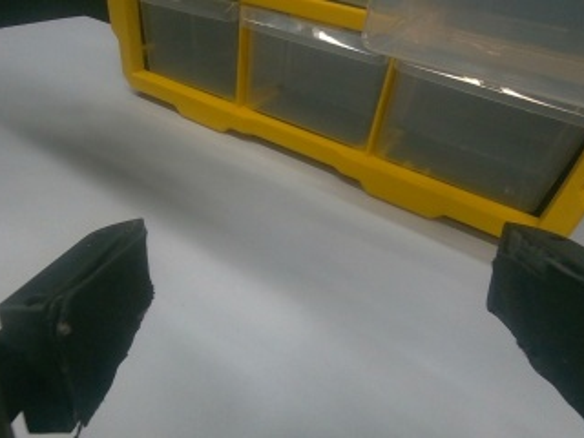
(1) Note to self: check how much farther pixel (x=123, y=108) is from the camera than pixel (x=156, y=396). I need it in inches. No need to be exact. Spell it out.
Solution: Eight inches.
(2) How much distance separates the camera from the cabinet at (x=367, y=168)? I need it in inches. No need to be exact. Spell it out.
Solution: Twelve inches.
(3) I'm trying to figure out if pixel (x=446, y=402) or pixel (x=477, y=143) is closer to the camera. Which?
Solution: Pixel (x=446, y=402).
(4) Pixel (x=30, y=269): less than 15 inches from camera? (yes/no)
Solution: Yes.
